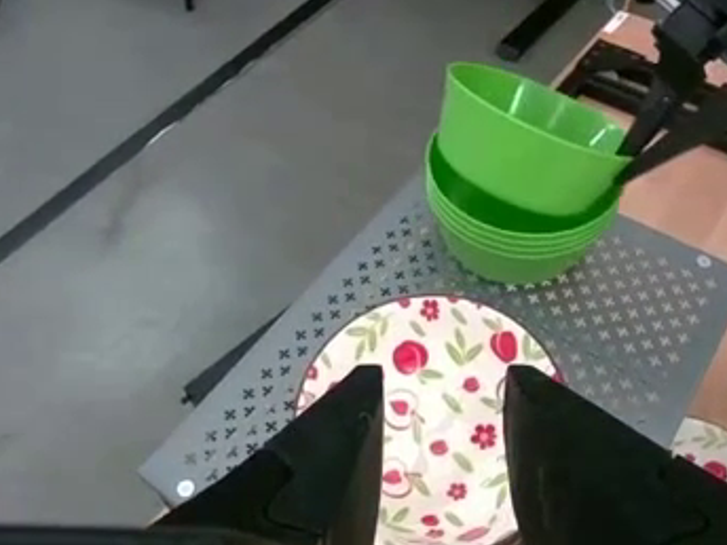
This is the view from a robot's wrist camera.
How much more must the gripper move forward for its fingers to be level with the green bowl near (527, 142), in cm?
27.3 cm
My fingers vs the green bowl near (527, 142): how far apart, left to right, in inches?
right: 2.8 in
